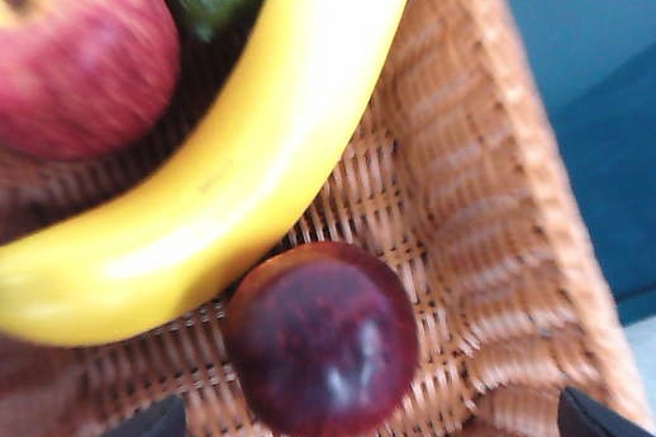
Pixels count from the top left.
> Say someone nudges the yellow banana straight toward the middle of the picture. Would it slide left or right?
Right
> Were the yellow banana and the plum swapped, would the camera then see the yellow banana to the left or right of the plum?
Right
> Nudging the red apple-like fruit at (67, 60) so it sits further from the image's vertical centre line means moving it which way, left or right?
Left
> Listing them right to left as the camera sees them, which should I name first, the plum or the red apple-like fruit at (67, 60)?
The plum
